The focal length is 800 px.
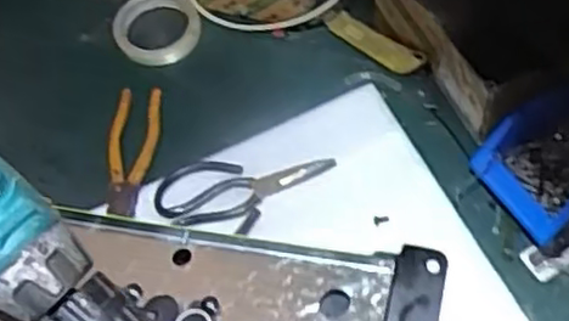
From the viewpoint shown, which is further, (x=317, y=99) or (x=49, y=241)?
(x=317, y=99)

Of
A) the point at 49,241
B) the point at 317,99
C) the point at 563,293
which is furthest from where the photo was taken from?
the point at 317,99

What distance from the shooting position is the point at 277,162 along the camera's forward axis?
0.840 m

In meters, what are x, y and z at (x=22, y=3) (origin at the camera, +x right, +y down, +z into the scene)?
(-0.309, -0.186, 0.989)

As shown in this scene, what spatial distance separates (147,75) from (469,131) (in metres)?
0.362

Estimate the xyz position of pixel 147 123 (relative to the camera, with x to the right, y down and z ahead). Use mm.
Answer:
(-147, -40, 887)

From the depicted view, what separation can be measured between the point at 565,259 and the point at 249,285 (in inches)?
15.38

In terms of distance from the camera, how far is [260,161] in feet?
2.755

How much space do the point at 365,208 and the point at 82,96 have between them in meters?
0.344

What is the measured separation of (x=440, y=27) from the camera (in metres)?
0.821

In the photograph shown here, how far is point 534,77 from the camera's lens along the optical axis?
31.70 inches

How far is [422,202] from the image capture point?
0.807 meters

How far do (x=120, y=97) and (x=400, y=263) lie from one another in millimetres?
523

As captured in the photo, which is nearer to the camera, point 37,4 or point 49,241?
point 49,241

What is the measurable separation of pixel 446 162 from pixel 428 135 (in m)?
0.040

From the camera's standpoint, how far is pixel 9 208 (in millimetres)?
328

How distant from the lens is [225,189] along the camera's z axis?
826mm

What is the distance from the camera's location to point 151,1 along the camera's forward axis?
3.093 ft

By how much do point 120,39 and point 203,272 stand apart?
46.4cm

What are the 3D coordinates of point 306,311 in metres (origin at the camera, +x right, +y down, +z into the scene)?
(0.014, 0.096, 0.509)

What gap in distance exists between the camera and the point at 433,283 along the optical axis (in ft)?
1.527

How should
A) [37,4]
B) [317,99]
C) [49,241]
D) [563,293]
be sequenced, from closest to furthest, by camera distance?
[49,241], [563,293], [317,99], [37,4]
